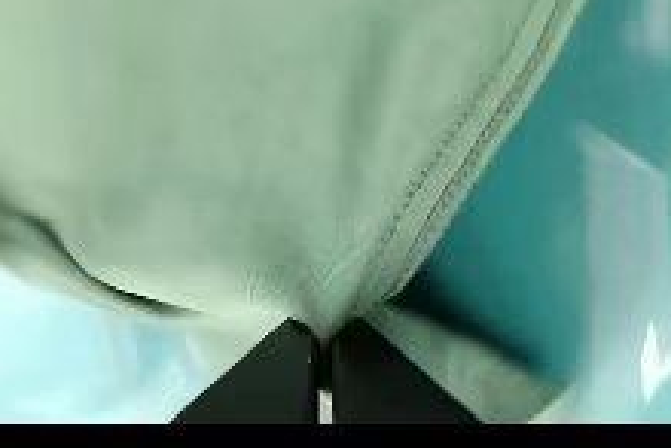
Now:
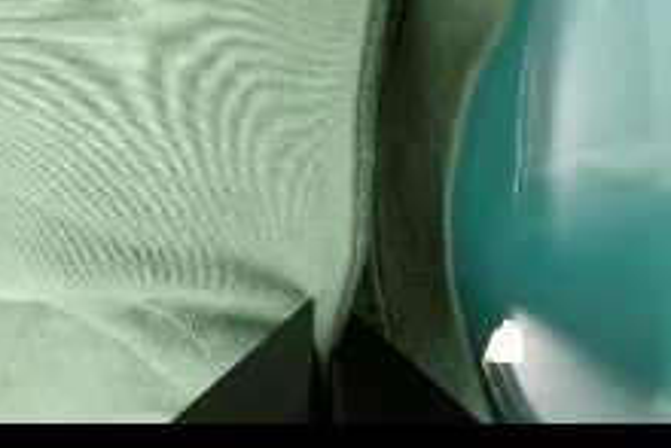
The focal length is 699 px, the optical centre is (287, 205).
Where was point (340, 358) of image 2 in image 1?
on the gripper
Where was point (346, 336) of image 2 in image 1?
on the gripper
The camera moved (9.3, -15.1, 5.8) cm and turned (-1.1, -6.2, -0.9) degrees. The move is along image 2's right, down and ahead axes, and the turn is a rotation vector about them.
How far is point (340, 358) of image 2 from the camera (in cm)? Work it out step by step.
Match in image 1: it moves with the camera, so can't triangulate
Depth ~ 13.3 cm
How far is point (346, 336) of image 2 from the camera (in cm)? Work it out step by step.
Match in image 1: it moves with the camera, so can't triangulate
Depth ~ 14.1 cm
